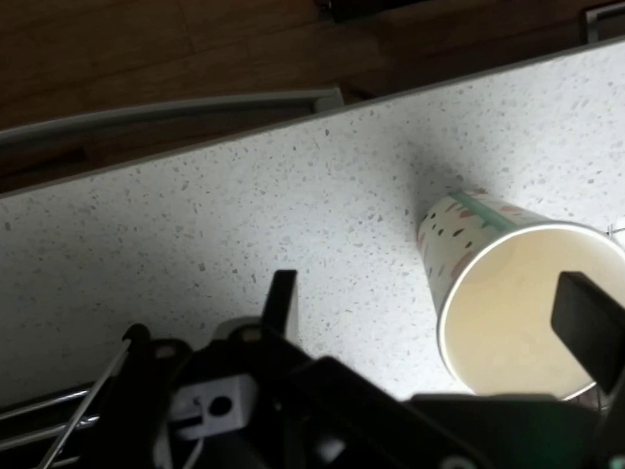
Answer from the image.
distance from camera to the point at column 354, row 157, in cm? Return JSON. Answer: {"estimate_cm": 28.6}
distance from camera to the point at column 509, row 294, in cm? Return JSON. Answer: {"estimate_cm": 26.1}
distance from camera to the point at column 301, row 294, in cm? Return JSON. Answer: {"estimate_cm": 31.6}
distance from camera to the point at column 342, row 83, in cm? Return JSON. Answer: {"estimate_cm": 114.1}
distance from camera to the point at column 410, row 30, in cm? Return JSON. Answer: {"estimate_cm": 110.5}
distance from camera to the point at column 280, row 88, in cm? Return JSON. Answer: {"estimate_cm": 114.6}
